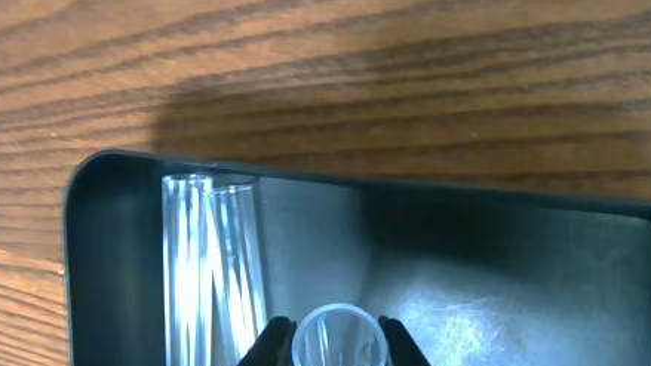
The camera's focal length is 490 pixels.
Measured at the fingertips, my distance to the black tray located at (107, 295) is 10.3 cm.
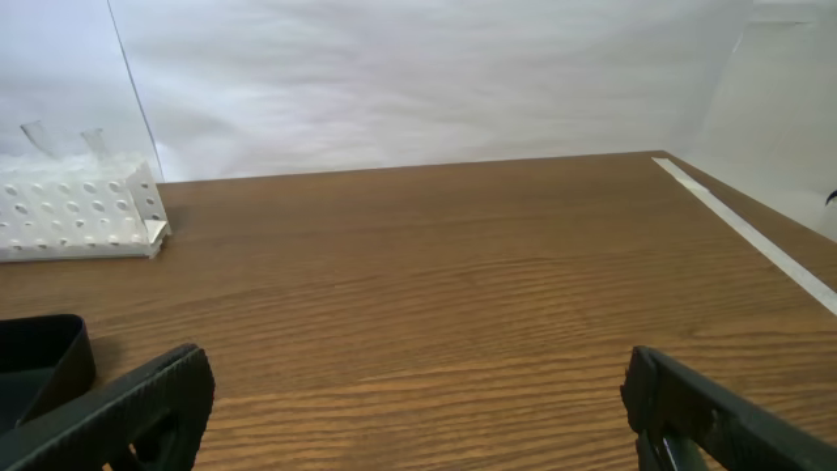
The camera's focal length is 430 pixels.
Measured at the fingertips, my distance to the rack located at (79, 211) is 44.5 cm.
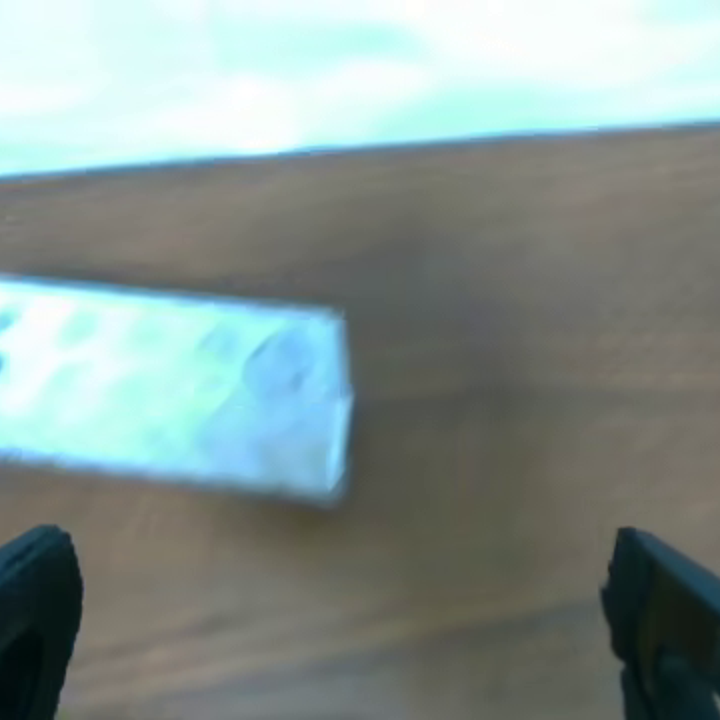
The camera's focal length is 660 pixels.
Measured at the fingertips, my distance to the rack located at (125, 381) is 17.2 cm.
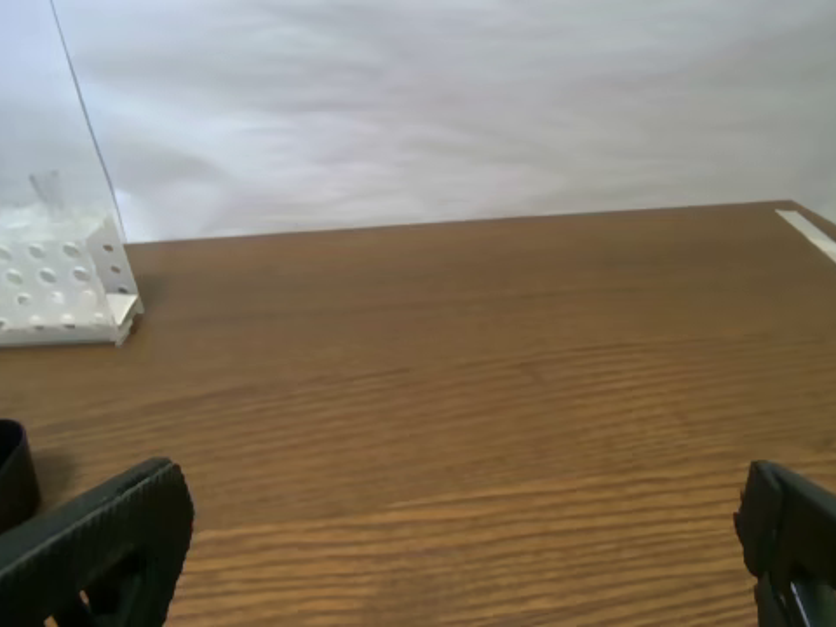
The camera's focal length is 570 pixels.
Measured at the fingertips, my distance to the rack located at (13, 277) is 44.3 cm.
